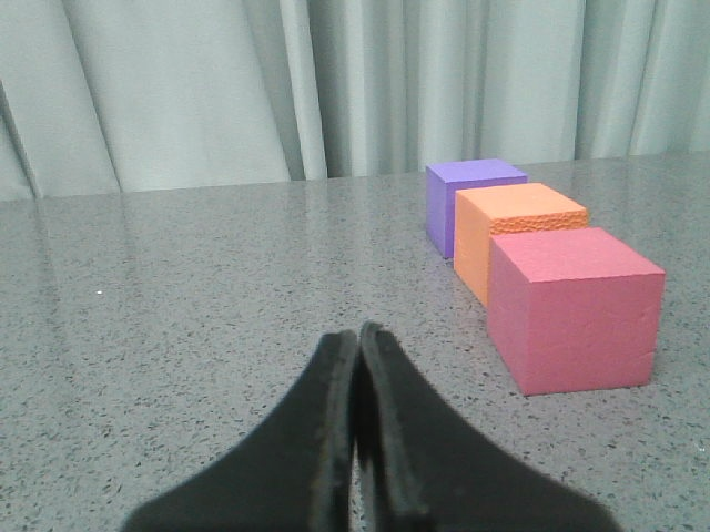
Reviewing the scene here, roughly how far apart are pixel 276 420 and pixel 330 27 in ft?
2.015

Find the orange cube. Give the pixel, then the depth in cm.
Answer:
(513,227), 31.4 cm

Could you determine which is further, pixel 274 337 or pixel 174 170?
pixel 174 170

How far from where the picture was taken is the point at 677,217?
0.466 m

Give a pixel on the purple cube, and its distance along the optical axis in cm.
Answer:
(442, 208), 40.9 cm

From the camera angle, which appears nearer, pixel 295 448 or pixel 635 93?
pixel 295 448

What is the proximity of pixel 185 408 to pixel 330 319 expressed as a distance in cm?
10.2

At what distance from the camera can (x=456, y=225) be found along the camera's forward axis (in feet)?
1.236

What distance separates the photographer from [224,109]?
24.74 inches

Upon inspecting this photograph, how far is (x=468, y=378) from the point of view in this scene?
27.0cm

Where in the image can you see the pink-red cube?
(576, 309)

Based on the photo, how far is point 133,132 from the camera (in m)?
0.634

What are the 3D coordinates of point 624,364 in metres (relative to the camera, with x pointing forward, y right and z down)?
(0.252, 0.123, 0.056)

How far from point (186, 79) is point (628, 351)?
1.754 ft

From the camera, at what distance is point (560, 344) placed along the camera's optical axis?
0.247 m

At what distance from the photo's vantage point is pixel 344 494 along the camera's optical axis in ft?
0.235

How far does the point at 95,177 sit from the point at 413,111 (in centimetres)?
38.4

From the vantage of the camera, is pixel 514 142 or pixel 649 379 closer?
pixel 649 379

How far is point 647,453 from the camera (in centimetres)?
21.8

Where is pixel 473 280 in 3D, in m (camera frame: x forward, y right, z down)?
(0.351, 0.076, 0.026)
